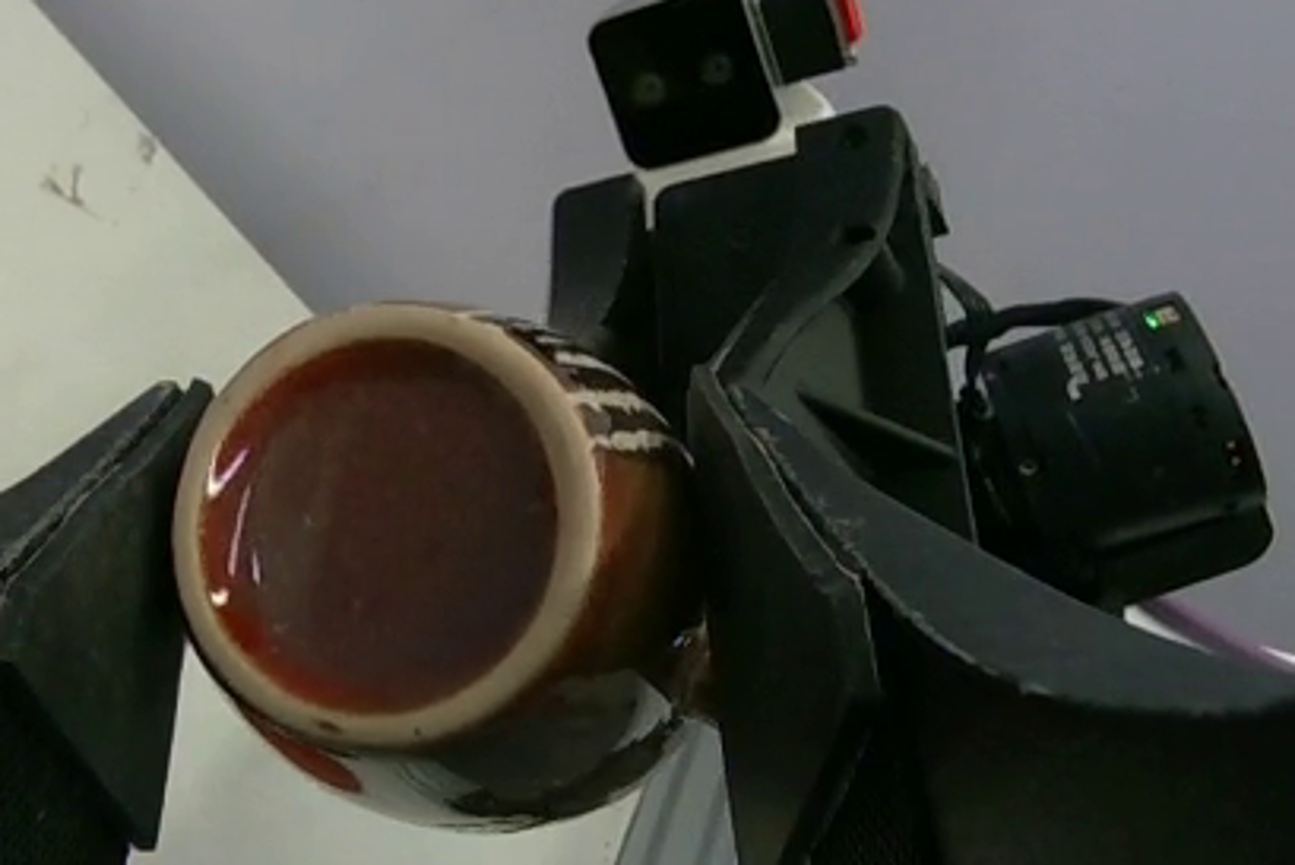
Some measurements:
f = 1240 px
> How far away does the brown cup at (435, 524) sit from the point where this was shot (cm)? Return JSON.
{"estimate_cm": 11.3}
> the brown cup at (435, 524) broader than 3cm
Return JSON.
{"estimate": true}
